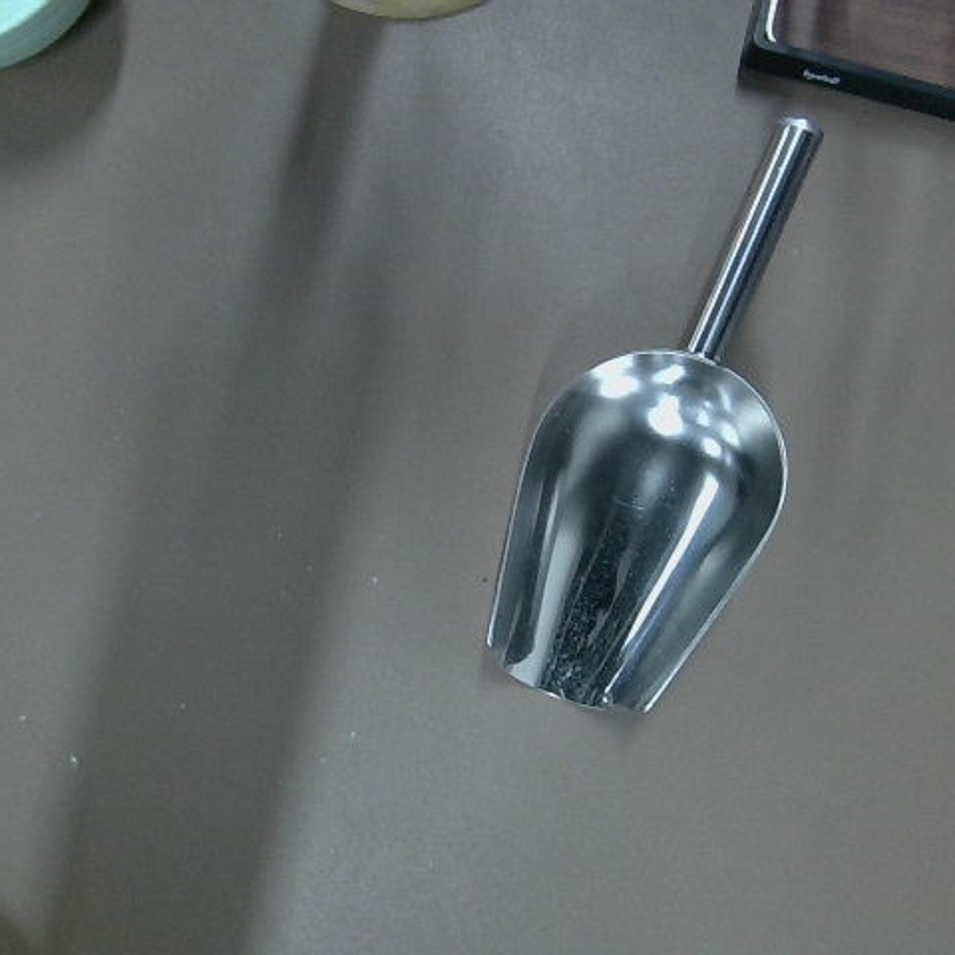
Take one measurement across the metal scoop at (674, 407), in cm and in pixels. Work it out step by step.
Physical span ~ 8.1 cm
Endpoints: (605, 362), (785, 479)
Apparent span = sqrt((785 - 605)**2 + (479 - 362)**2) = 215 px
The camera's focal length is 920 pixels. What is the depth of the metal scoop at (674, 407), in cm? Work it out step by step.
Depth = focal length * physical span / apparent span = 920 * 8.1 / 215 = 34.7 cm
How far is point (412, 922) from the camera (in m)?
0.376
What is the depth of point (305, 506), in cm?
38.2
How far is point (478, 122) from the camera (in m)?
0.390
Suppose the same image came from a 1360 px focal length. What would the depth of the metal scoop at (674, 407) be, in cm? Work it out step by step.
Depth = focal length * physical span / apparent span = 1360 * 8.1 / 215 = 51.2 cm
